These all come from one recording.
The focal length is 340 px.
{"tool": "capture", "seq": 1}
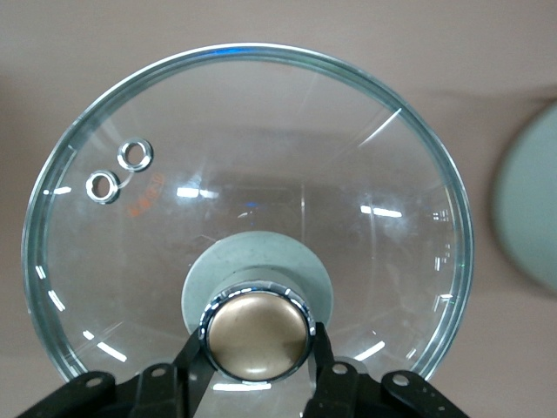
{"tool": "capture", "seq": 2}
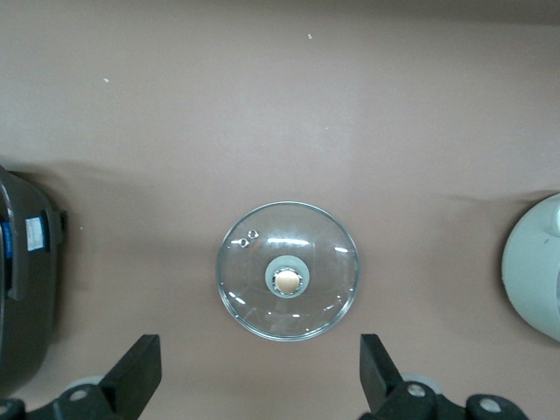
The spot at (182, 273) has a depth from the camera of 571 millimetres.
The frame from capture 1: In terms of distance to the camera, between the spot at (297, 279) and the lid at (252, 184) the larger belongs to the lid at (252, 184).
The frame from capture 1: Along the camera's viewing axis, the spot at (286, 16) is 370 millimetres out.
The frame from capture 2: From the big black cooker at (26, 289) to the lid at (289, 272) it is 368 millimetres.
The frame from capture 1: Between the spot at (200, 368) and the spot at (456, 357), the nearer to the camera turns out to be the spot at (200, 368).
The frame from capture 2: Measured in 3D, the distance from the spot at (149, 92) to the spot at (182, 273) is 301 millimetres.
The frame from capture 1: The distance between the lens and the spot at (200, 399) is 138 millimetres.
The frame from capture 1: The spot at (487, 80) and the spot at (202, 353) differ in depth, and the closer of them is the spot at (202, 353).
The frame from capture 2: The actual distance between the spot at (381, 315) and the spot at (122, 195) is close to 481 millimetres.
